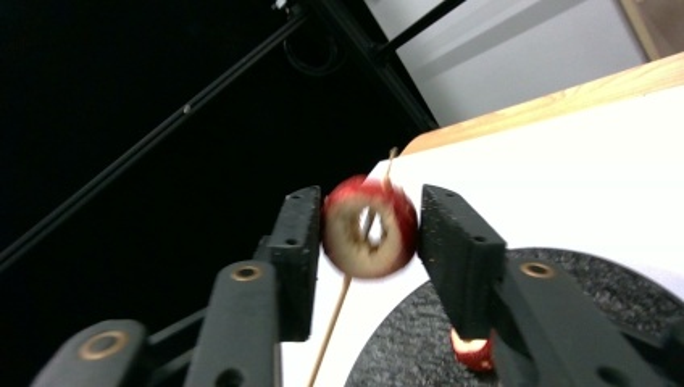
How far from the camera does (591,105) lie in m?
0.363

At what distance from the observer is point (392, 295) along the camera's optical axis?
0.337m

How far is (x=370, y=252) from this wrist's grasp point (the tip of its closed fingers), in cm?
1.7

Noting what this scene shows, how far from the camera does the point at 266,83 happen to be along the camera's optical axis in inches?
56.13

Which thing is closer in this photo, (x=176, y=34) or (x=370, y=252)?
(x=370, y=252)

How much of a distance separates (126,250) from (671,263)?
4.478 ft

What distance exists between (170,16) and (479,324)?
149.8 cm

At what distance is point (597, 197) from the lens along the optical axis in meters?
0.255

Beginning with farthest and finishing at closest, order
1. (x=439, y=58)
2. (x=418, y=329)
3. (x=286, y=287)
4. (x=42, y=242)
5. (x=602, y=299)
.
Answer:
(x=439, y=58) → (x=42, y=242) → (x=418, y=329) → (x=602, y=299) → (x=286, y=287)

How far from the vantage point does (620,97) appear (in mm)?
341

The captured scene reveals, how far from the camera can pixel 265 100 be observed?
142.3 cm

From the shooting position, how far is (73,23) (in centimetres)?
112.0

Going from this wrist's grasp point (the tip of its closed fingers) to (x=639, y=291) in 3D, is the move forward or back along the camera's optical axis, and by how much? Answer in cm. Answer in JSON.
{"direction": "forward", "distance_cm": 5.6}

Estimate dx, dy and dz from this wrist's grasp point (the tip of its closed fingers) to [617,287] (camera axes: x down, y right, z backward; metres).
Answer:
(0.042, 0.133, -0.066)

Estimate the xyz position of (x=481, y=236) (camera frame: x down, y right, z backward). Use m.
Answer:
(0.009, 0.030, -0.074)

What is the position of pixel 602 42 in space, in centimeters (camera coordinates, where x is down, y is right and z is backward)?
(-50.6, 87.6, -116.7)

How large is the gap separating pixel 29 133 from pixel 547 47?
176.6cm

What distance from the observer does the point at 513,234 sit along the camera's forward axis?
0.286 metres

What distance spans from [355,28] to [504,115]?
1.101 metres

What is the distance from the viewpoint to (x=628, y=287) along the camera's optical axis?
6.85 inches

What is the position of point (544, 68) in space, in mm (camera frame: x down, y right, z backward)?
(-479, 780, -1337)

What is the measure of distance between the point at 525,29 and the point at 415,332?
1.399 meters

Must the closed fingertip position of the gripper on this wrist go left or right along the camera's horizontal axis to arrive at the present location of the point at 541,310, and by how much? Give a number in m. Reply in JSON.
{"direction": "right", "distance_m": 0.024}

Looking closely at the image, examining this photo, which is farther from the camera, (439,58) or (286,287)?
(439,58)

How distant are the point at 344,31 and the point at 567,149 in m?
1.263

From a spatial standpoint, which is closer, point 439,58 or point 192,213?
point 192,213

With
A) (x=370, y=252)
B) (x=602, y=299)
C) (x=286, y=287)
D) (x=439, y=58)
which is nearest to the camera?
(x=286, y=287)
